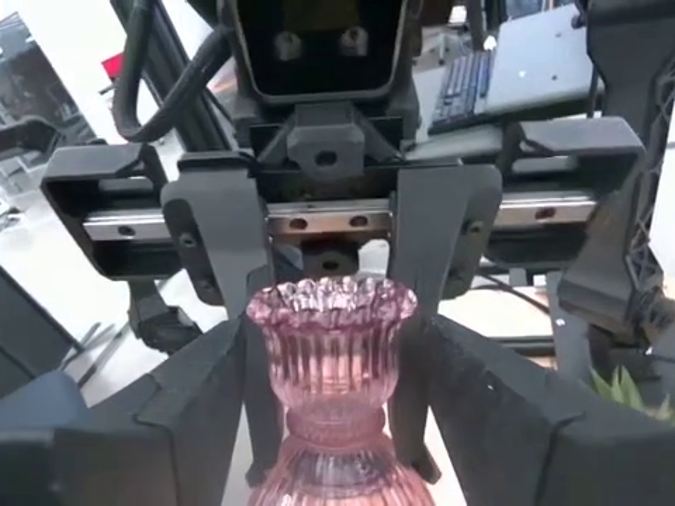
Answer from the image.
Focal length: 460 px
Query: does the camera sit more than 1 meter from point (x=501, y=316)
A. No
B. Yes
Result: A
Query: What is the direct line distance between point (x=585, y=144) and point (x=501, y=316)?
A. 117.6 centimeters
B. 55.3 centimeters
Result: B
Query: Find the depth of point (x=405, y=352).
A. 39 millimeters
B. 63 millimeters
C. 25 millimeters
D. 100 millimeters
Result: D
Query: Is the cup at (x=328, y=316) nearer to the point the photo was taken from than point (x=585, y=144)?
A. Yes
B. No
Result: A
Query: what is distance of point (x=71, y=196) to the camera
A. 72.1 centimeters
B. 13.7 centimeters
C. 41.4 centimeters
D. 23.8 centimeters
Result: B
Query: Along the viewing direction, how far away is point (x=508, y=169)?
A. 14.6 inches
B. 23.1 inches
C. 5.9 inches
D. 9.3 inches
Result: C
